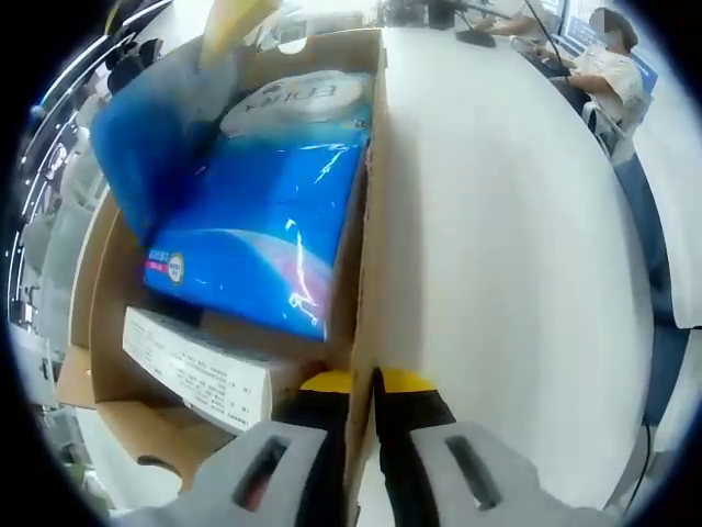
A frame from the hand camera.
Q: i need the depth for the point at (407, 349)
A: 117 mm
Q: Depth of the point at (402, 141) from the viewer?
A: 167 mm
Q: Depth-wise, which is further back, the point at (450, 80) or the point at (386, 340)?
A: the point at (450, 80)
Q: Can you tell me whether the point at (484, 283) or the point at (204, 363) is closer to the camera?
A: the point at (204, 363)
